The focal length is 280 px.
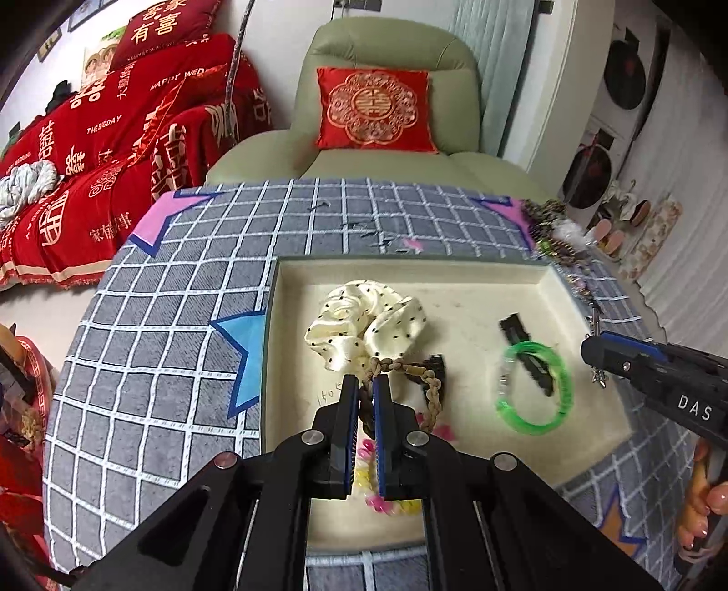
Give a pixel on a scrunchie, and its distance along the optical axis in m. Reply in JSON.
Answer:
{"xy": [364, 323], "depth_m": 0.180}

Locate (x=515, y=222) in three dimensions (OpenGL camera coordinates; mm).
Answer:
(237, 141, -389)

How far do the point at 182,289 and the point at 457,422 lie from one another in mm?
270

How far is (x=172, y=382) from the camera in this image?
0.566ft

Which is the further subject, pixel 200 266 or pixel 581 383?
pixel 200 266

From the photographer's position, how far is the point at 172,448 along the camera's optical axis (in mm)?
142

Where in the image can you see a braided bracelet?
[426,380]

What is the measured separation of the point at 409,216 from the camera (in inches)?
13.69

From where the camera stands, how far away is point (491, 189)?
0.677 meters

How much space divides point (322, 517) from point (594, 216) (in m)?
2.372

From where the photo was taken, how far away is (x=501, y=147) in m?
1.063

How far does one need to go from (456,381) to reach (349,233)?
19.6 centimetres

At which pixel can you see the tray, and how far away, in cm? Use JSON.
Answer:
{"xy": [455, 273], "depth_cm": 26.2}

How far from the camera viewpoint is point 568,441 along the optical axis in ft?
0.565

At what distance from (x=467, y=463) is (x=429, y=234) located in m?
0.296

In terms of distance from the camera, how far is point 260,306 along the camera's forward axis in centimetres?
23.0

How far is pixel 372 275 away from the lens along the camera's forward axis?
249mm

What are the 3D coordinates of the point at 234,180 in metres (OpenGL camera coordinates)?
(-0.303, 0.297, -0.538)

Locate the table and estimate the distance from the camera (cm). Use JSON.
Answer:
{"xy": [150, 355], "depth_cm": 18.3}

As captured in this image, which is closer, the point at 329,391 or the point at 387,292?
the point at 329,391

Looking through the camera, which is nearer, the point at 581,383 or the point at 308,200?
the point at 581,383
